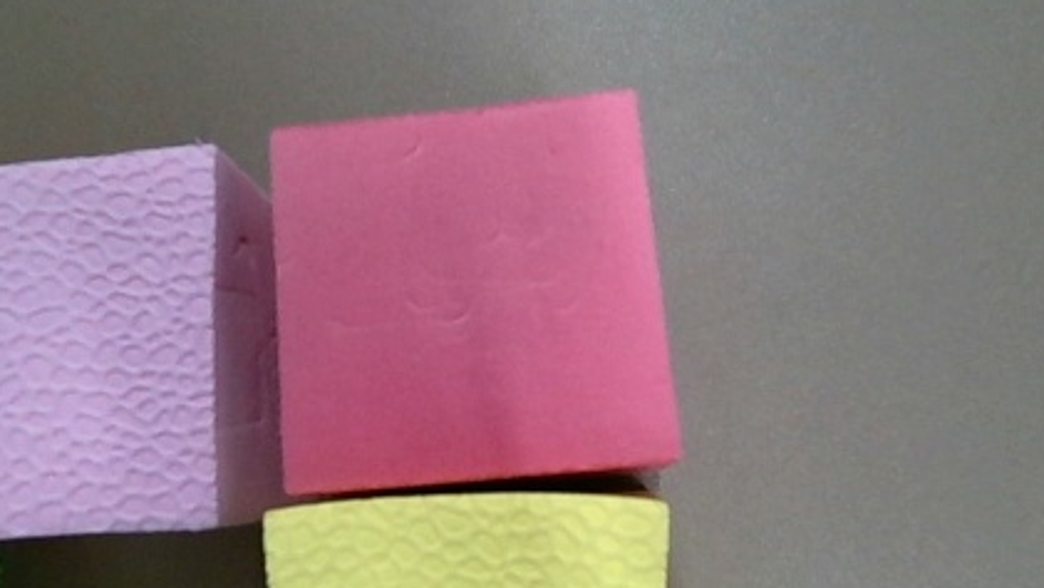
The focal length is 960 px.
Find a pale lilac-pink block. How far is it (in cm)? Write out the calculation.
Position in the image: (55, 351)
Endpoints: (36, 166), (59, 535)
Apparent span = √((59 - 36)² + (535 - 166)²) = 370 px
Physical span ≈ 5.6 cm
Depth = focal length × physical span / apparent span = 960 × 5.6 / 370 = 14.5 cm
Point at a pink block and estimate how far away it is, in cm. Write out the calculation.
Position in the image: (474, 306)
Endpoints: (280, 318), (657, 277)
Apparent span = √((657 - 280)² + (318 - 277)²) = 379 px
Physical span ≈ 5.7 cm
Depth = focal length × physical span / apparent span = 960 × 5.7 / 379 = 14.4 cm
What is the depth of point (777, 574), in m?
0.20
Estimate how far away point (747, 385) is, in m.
0.20
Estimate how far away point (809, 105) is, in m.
0.21
